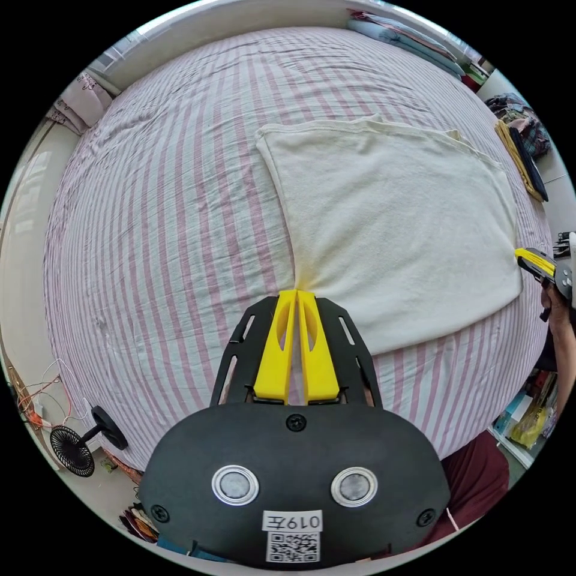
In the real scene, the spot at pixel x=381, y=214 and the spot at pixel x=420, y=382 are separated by 21.3 centimeters, point to point.
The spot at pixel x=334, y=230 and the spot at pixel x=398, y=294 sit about 9.2 centimeters from each other.
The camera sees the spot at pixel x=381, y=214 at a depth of 15.1 centimeters.
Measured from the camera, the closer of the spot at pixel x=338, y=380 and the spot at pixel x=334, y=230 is the spot at pixel x=338, y=380.
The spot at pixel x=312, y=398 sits 6.0 centimeters from the camera.
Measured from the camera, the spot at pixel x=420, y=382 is 16.1 centimeters away.
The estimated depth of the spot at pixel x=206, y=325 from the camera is 17.6 centimeters.
